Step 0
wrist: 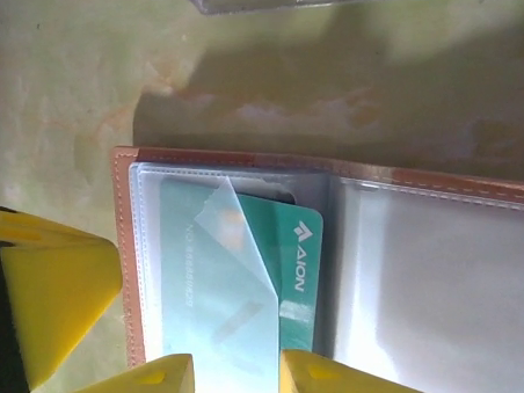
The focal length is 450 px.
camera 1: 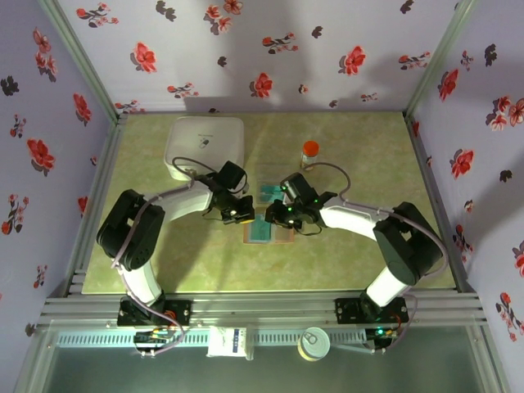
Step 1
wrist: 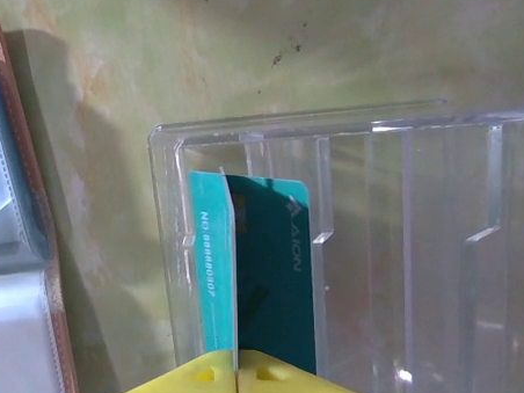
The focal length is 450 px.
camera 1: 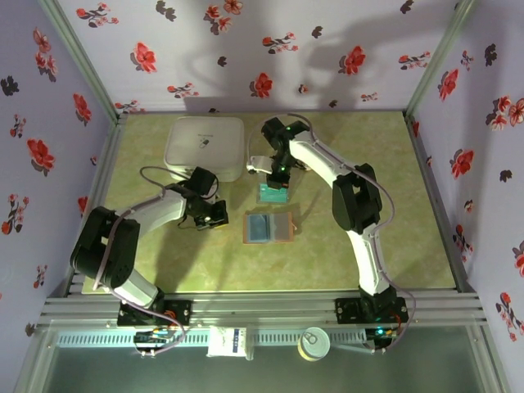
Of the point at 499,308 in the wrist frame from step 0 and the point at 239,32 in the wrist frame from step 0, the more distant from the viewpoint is the point at 239,32 in the wrist frame from step 0.
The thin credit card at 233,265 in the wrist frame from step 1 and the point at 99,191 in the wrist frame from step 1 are 7cm apart.
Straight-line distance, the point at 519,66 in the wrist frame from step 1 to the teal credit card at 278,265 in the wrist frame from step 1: 10cm.
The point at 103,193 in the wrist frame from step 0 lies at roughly 17cm from the camera.
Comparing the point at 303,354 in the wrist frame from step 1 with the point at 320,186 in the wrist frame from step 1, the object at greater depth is the point at 320,186 in the wrist frame from step 1.
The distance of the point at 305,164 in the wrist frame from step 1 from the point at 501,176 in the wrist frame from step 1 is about 6cm.
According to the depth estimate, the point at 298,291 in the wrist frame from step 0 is 12cm from the camera.
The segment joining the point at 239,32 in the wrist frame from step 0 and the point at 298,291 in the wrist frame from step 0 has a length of 7cm.
